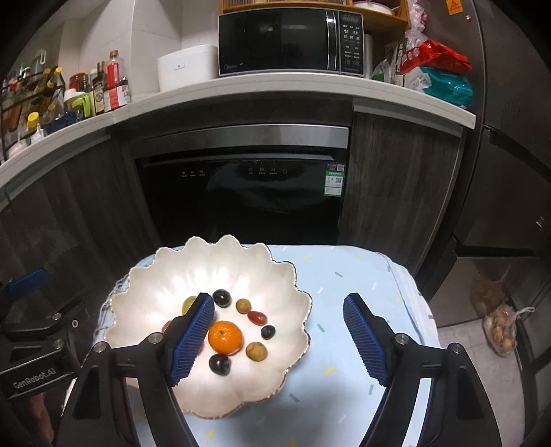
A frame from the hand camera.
[request] Find the depth of point (152,146).
[reply] 18.2 in
[request] what depth is the red fruit @ (257,317) at
[reply] 11.1 in
[request] Where along the depth axis is the blueberry @ (268,332), counting from the camera?
[reply] 10.3 in
[request] Compute the depth of the white scalloped bowl @ (155,275) in camera coordinates.
[reply] 12.0 in
[request] I'd like to know the distance between the blue cloth @ (344,275) and the blueberry @ (268,332).
[reply] 6.9 in
[request] Estimate how far the white scalloped bowl @ (155,275) lies from the red fruit @ (257,317) in the physical scene.
[reply] 7.2 in
[request] What's the spatial distance between point (123,301) and point (316,85)?
[reply] 19.9 in
[request] I need to know which is nearer the camera, point (385,170) or the blue cloth @ (344,275).
[reply] The blue cloth @ (344,275)
